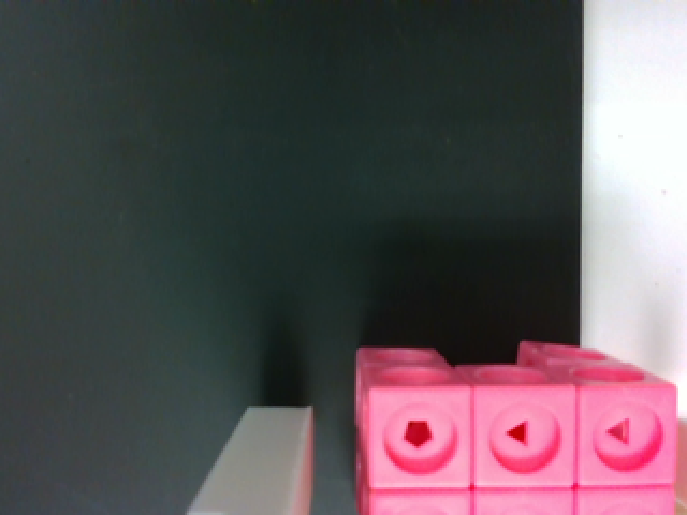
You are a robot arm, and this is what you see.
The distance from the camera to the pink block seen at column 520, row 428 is 0.126 m.
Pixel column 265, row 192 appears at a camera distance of 0.160 m.
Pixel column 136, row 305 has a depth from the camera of 0.160 m.
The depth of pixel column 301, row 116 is 0.159 m.
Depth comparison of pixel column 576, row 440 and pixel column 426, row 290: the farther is pixel column 426, row 290.
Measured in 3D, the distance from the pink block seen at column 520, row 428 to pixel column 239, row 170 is 0.086 m.
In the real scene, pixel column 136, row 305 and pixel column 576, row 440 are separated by 0.103 m, point to point.
